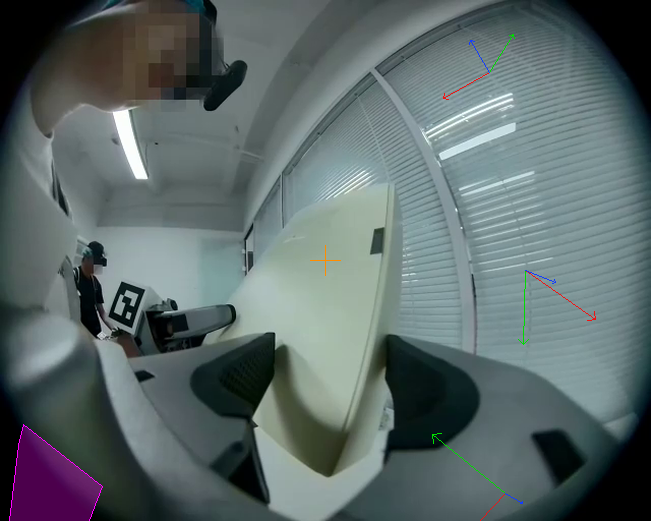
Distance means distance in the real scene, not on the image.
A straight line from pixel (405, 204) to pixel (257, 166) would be 267.3 cm long.
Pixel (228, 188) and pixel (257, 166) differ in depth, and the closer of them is pixel (257, 166).
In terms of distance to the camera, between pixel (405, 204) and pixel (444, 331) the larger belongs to pixel (405, 204).
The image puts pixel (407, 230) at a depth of 48.0 cm.
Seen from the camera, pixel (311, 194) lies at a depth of 94.8 cm.
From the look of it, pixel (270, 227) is 153.0 cm from the camera.
